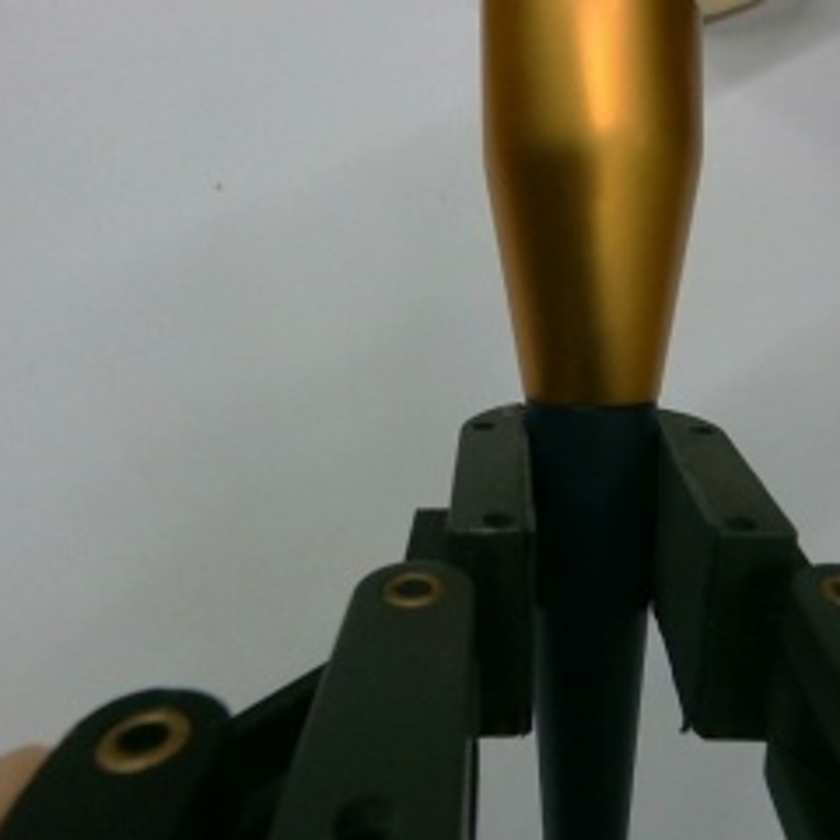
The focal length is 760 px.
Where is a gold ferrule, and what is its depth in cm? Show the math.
Pixel: (589, 61)
Edge pixels: (495, 203), (691, 203)
Span in the image = 691 - 495 = 196 px
Physical span ≈ 2.0 cm
Distance from the camera = focal length · physical span / span in the image = 760 · 2.0 / 196 = 7.8 cm
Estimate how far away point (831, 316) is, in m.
0.233
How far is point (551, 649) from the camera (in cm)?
9.0
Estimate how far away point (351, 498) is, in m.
0.203
